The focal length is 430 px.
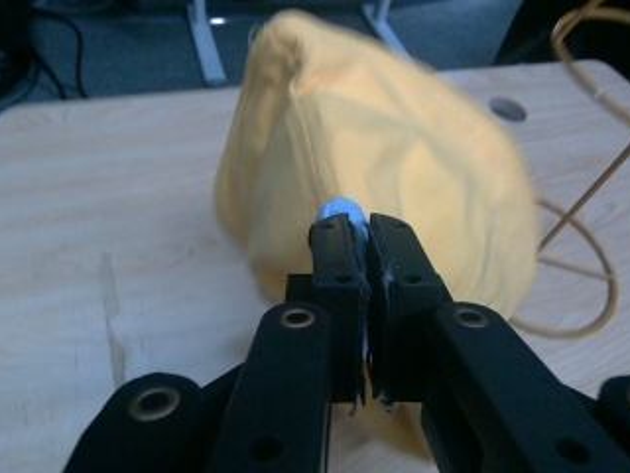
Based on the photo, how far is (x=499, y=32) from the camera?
1.943m

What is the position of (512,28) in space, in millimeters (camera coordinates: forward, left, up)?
(1482, -694, 730)

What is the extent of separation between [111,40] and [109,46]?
3.8cm

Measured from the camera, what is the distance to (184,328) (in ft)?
0.980

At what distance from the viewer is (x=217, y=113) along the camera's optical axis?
0.439 m

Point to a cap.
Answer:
(341,209)

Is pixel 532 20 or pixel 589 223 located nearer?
pixel 589 223

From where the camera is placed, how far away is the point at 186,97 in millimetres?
448

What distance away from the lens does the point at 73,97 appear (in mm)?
1279

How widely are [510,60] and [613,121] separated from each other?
1106 millimetres

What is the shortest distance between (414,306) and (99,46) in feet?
5.550

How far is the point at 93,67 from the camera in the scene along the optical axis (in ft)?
4.509

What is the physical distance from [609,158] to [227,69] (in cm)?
126.2

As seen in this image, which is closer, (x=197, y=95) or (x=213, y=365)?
(x=213, y=365)

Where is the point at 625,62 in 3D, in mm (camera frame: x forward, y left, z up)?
(1322, -973, 547)

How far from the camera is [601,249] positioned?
0.409 metres

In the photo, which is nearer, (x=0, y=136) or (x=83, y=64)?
(x=0, y=136)

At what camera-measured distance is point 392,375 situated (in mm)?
84
